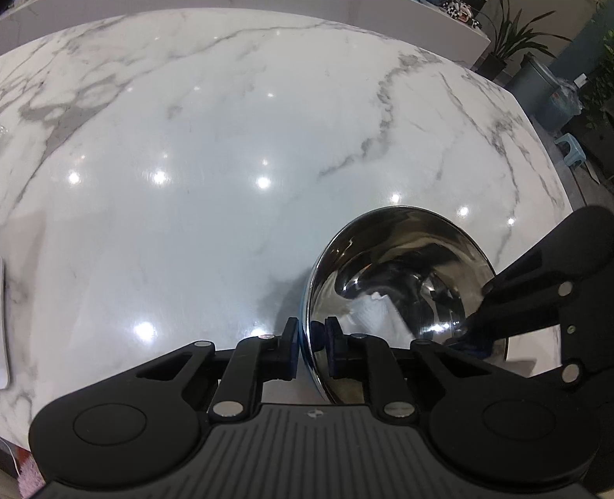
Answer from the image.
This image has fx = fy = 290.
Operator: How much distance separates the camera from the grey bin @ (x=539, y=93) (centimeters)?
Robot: 106 centimeters.
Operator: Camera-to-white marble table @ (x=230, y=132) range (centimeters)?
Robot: 23 centimeters.
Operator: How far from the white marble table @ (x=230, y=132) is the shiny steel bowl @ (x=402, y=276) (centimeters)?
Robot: 18 centimeters.
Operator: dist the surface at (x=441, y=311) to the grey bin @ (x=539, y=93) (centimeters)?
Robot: 177 centimeters.
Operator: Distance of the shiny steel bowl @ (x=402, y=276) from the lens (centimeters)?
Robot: 18 centimeters.
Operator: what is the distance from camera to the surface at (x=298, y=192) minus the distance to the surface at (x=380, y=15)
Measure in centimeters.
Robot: -76 centimeters.
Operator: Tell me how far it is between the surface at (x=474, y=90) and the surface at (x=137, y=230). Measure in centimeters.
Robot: 53 centimeters.
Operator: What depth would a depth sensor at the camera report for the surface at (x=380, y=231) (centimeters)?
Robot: 16 centimeters.
